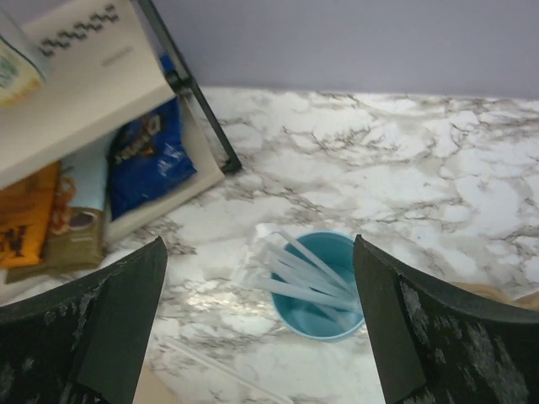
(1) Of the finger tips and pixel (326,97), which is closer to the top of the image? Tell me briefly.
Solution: Pixel (326,97) is nearer the top of the image than the finger tips.
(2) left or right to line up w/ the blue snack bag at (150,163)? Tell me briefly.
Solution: Left, I think.
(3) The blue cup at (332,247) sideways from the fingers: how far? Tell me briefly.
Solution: 2.9 inches right or so.
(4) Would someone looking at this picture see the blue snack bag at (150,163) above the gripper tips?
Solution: Yes.
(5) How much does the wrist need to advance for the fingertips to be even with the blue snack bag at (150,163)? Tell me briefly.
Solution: The blue snack bag at (150,163): 11.4 inches.
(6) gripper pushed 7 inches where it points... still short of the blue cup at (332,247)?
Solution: no
